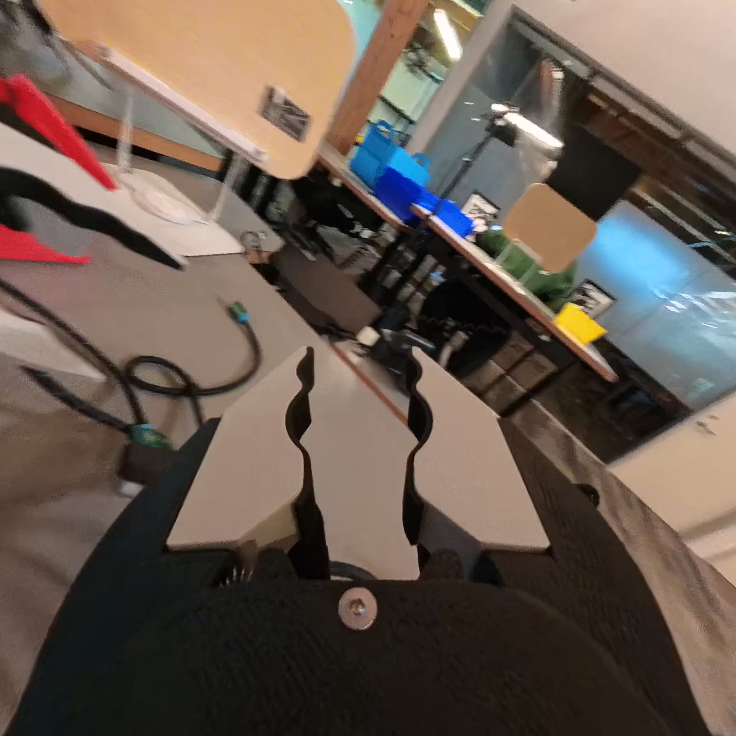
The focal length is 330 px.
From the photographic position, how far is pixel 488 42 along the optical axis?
10.534 ft

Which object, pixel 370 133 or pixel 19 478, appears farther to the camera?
pixel 370 133

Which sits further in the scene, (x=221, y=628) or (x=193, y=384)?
(x=193, y=384)

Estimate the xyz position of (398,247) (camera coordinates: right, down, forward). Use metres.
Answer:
(0.185, -0.754, 2.127)

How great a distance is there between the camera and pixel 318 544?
11.85 inches

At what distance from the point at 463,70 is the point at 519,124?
2768mm

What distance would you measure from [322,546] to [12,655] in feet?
0.656

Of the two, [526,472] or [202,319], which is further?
[202,319]

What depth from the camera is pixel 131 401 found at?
0.277 meters

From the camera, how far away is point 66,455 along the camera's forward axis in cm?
23.6

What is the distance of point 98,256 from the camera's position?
1.290ft

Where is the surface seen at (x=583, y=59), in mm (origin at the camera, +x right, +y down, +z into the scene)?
(1821, -2603, 2941)

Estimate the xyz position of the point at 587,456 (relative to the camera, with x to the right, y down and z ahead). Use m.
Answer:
(2.289, 0.933, 3.491)

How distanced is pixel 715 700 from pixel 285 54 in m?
3.257

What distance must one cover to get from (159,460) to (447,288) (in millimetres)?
1940

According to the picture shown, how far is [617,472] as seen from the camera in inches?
139.10

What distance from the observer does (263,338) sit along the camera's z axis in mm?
474

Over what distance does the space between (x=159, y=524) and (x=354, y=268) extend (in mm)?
2876

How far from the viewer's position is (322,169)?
2154mm

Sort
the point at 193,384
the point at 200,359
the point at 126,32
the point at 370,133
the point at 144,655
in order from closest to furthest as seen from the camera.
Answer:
the point at 144,655, the point at 193,384, the point at 200,359, the point at 126,32, the point at 370,133

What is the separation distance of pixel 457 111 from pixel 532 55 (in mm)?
730

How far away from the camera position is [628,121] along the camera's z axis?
299.5cm

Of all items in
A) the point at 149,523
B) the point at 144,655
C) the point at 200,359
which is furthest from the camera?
the point at 200,359
